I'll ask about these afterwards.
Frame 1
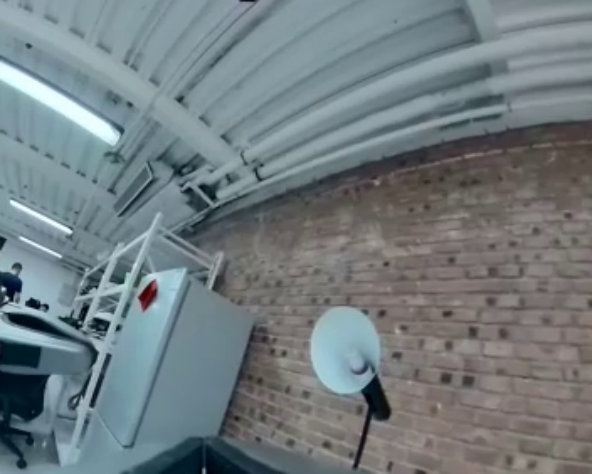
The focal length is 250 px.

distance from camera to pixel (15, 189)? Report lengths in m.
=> 2.62
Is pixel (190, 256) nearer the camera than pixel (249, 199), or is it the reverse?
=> pixel (190, 256)
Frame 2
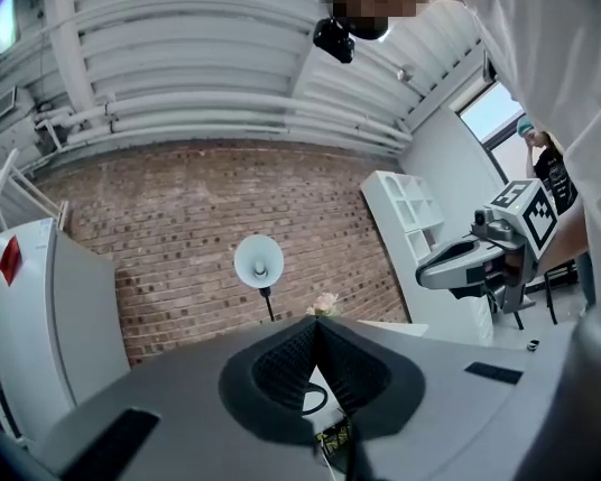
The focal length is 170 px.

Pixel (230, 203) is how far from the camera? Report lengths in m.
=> 1.19
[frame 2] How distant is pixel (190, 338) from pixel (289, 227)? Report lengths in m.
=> 1.00
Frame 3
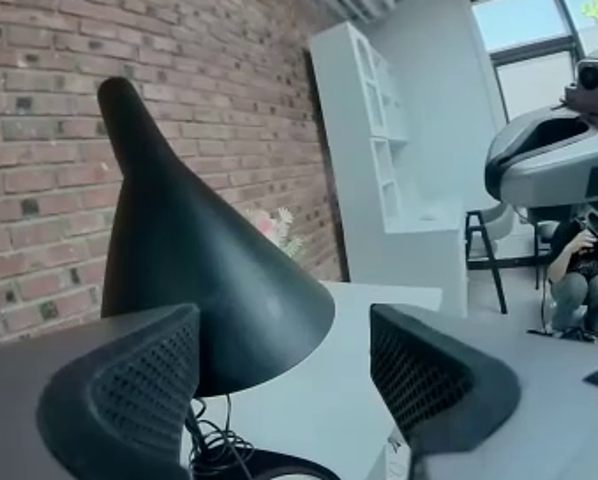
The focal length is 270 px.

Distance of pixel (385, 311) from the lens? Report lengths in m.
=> 0.09
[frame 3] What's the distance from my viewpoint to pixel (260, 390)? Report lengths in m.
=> 0.47
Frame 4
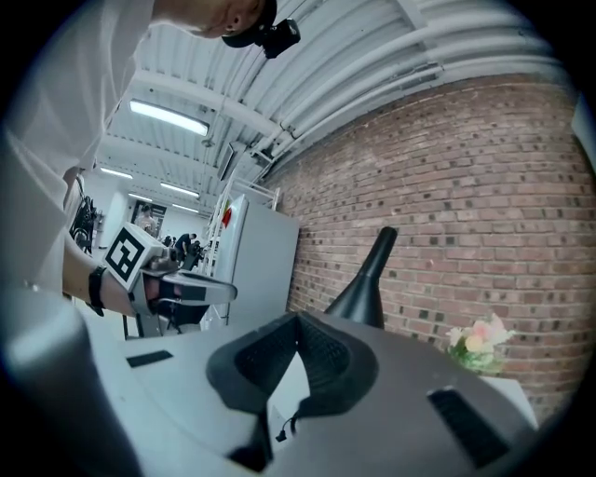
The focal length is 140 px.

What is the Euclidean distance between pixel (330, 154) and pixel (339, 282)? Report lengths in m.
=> 1.17
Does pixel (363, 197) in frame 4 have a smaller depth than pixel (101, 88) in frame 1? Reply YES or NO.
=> YES.
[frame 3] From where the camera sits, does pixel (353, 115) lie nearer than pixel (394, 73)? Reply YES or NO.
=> YES.
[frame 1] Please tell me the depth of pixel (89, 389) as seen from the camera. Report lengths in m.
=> 0.91
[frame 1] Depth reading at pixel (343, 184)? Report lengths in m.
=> 1.72
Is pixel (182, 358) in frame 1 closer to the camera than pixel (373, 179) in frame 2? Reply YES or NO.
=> YES.
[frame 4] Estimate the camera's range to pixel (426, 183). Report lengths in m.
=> 0.58
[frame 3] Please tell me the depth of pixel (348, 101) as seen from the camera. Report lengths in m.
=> 1.27
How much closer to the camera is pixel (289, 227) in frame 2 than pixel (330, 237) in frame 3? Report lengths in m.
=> 0.24
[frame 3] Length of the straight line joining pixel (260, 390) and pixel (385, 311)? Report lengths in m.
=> 0.46
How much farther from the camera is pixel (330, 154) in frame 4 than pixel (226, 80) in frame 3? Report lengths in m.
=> 0.36
